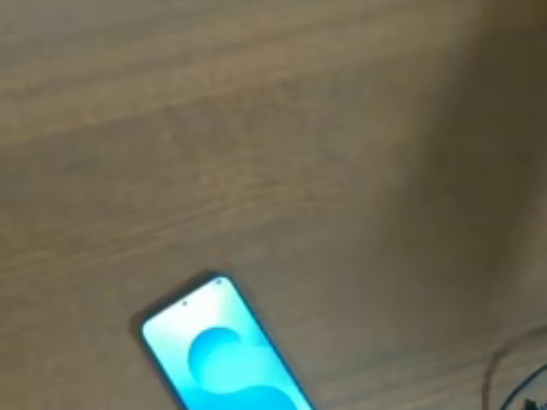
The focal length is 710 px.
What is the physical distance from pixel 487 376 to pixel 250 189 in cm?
22.3

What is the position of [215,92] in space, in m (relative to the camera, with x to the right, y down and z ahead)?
(-0.046, -0.089, 0.551)

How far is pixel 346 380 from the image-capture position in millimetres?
514

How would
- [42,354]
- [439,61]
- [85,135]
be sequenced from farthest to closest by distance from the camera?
[439,61] > [85,135] > [42,354]

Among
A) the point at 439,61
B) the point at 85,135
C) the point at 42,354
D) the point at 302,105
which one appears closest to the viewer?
the point at 42,354

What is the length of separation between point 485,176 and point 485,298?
0.100 m

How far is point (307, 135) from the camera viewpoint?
1.839ft

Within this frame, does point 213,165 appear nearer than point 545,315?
Yes

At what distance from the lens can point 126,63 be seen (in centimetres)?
53.8

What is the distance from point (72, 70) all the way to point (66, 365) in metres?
0.220

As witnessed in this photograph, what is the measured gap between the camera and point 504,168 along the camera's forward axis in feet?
1.959

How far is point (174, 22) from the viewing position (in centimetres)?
55.8

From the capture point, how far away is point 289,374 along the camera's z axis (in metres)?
0.500

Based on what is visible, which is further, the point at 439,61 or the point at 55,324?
the point at 439,61

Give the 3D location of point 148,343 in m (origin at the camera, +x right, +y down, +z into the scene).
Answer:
(-0.086, 0.095, 0.481)

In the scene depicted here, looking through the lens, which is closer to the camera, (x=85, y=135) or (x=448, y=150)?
(x=85, y=135)

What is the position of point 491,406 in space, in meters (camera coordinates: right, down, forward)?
(0.158, 0.147, 0.536)

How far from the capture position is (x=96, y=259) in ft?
1.616

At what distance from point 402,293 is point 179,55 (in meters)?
0.252

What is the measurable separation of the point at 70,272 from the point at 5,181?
82 mm

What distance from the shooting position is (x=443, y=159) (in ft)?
1.918

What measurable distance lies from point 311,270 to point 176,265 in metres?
0.100

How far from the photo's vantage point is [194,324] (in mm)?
490
